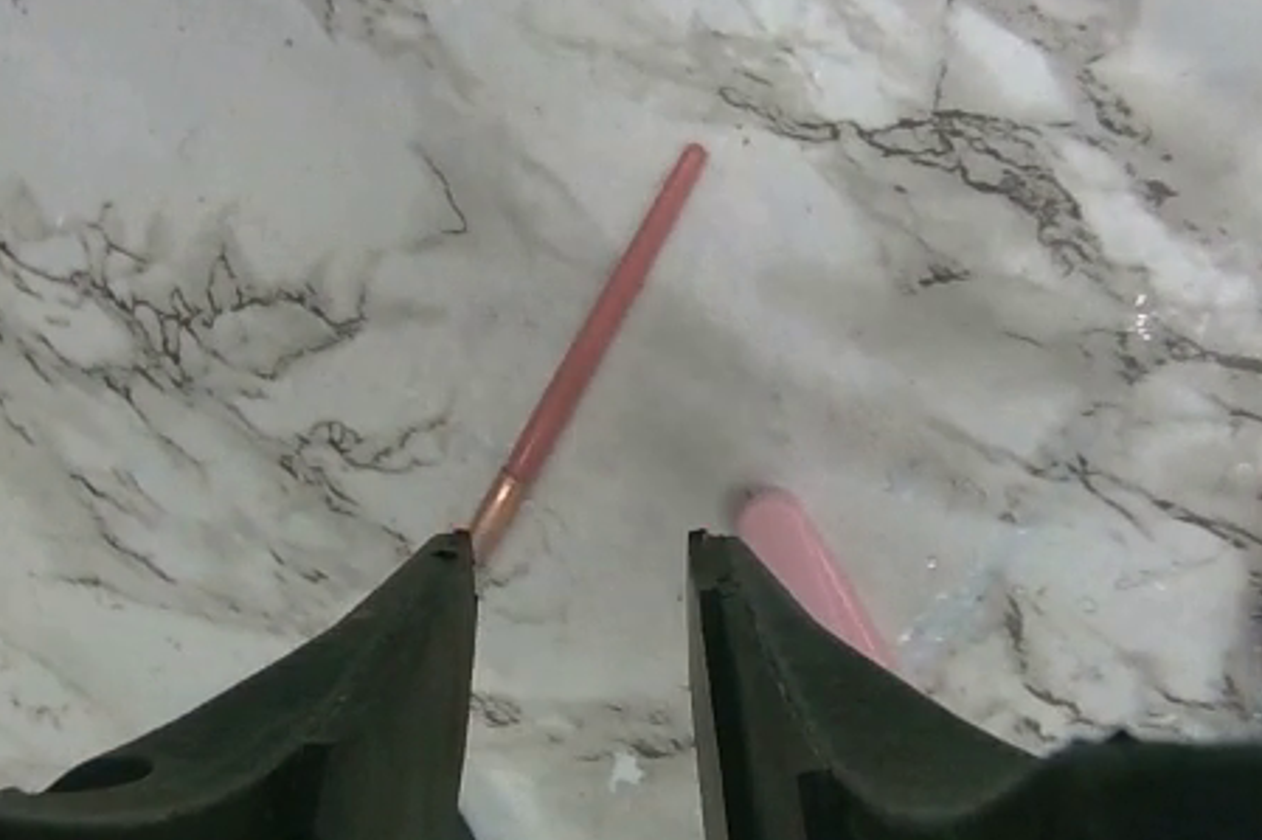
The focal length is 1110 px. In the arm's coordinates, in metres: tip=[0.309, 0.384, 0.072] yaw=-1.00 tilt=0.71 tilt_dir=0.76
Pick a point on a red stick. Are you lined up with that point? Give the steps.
Red stick: pixel (631, 271)
Spot straight below the gripper: (647, 472)
Offset right in the image: about -0.002 m
Offset up in the image: about 0.037 m
Image right, in the arm's axes = (cos(yaw), sin(yaw)) = (cos(-1.00), sin(-1.00)) = (0.540, -0.841)
Image up, in the arm's axes = (-sin(yaw), cos(yaw)) = (0.841, 0.540)
Move = offset right * image right + offset up * image up = -0.002 * (0.540, -0.841) + 0.037 * (0.841, 0.540) = (0.030, 0.022) m
Target = tip + move = (0.309, 0.384) + (0.030, 0.022) = (0.339, 0.406) m
Length of the move = sqrt(0.030^2 + 0.022^2) = 0.037 m
Lined up (within 0.02 m)? 0.037 >= 0.02, so no
